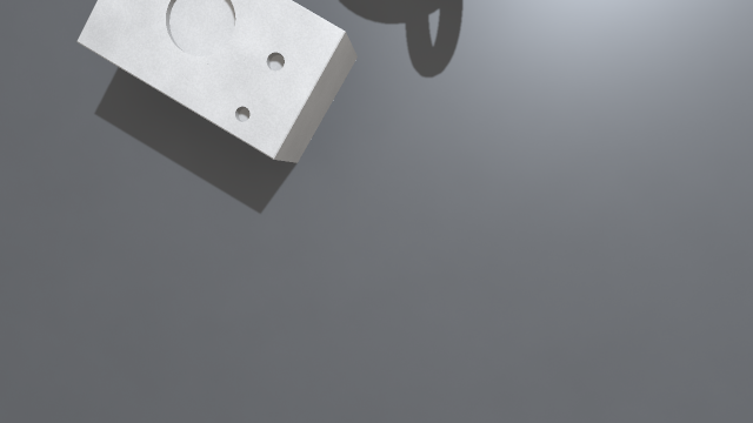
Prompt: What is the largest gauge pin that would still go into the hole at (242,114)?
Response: 0.6 cm

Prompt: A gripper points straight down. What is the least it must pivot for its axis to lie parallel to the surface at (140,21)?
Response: 90 deg

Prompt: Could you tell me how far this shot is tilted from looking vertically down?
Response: 6 deg

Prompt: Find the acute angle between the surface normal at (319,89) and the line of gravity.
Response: 89 deg

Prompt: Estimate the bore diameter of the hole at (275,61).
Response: 0.7 cm

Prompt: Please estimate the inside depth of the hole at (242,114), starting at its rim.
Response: 0.4 cm

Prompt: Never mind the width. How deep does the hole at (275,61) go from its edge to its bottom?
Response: 0.4 cm

